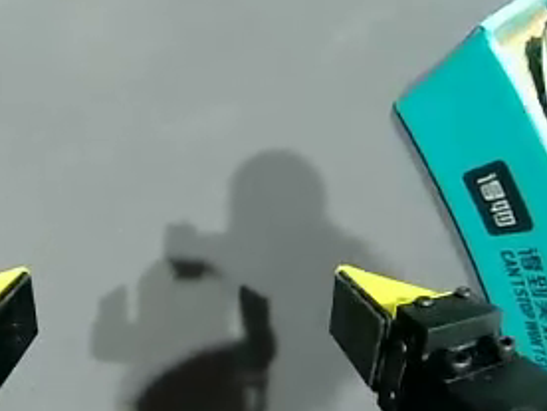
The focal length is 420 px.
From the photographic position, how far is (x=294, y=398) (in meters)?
0.316

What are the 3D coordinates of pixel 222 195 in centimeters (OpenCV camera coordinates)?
(-3.9, -0.8, 32.3)

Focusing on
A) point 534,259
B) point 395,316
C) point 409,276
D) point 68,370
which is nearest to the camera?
point 395,316

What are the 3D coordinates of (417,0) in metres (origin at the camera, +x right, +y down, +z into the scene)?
(0.154, -0.194, 0.371)

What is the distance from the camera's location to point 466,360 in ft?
0.247

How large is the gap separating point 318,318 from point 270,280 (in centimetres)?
5.0

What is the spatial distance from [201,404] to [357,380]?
0.410ft

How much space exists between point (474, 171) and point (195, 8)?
27.1 cm

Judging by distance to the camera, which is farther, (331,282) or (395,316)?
(331,282)

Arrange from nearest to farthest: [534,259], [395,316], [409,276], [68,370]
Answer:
[395,316] < [534,259] < [68,370] < [409,276]

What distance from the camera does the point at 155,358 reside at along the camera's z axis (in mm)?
303

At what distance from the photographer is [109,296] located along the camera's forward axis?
303 millimetres

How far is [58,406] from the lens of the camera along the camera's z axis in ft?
0.941

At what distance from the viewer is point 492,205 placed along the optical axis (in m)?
0.288

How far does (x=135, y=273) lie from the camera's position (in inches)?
12.10

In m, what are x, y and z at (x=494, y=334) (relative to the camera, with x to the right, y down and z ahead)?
(0.050, 0.030, 0.082)

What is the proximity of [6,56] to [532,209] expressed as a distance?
443mm

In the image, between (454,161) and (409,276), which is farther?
(409,276)

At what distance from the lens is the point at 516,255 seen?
0.284 m

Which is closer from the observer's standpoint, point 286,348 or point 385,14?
point 286,348

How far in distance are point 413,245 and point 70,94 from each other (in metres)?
0.315

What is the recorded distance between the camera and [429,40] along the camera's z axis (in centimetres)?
36.7

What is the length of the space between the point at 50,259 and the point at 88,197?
5.9 centimetres
